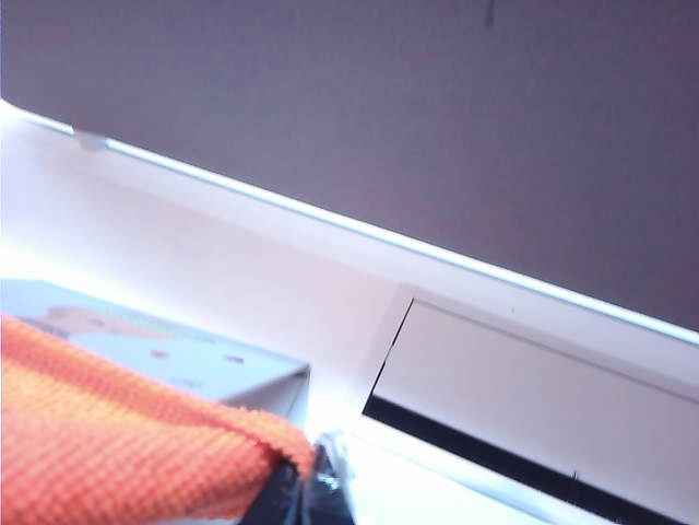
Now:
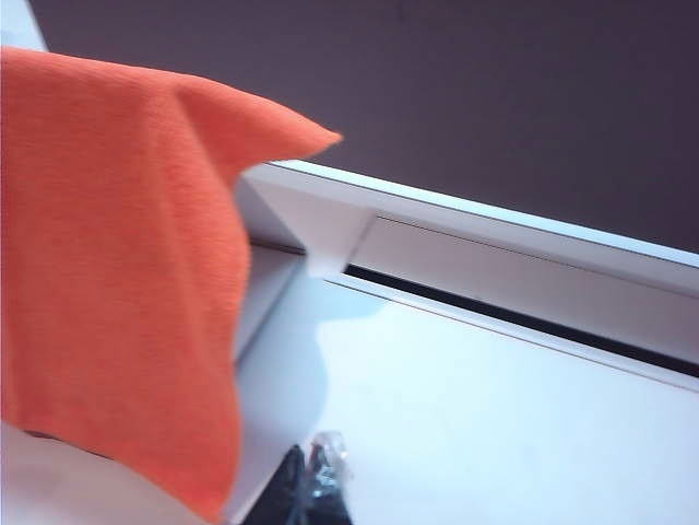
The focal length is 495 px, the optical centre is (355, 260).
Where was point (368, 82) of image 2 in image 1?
[419, 115]
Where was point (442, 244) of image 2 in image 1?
[515, 360]
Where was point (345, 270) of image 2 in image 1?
[366, 409]
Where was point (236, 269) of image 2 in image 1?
out of view
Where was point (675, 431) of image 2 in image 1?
out of view
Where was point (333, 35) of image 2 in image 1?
[366, 38]
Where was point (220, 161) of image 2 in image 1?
out of view
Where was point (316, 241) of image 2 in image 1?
[326, 347]
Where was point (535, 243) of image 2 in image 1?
[656, 364]
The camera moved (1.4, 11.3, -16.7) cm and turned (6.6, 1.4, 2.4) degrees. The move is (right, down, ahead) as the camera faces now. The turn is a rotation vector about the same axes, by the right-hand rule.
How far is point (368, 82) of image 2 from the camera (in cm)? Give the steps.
In image 1: (419, 115)
Lens distortion: small
Corrected for the turn = (419, 115) rotated by (-6.6, -1.4, -2.4) degrees = (400, 173)
Shift in y = 173 - 82 = 91 px
Pixels from centre = 173 - 260 = -87 px
Depth = (focal length * move down - pixels from centre * move ahead) / shift = (495 * 11.3 - (-87) * (-16.7)) / 91 = (5593.5 - 1452.9) / 91 = 4140.6 / 91 = 45.5 cm
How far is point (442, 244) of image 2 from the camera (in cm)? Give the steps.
In image 1: (515, 360)
Lens distortion: small
Corrected for the turn = (515, 360) rotated by (-6.6, -1.4, -2.4) degrees = (512, 413)
Shift in y = 413 - 244 = 169 px
Pixels from centre = 413 - 260 = 153 px
Depth = (focal length * move down - pixels from centre * move ahead) / shift = (495 * 11.3 - 153 * (-16.7)) / 169 = (5593.5 - (-2555.1)) / 169 = 8148.6 / 169 = 48.2 cm
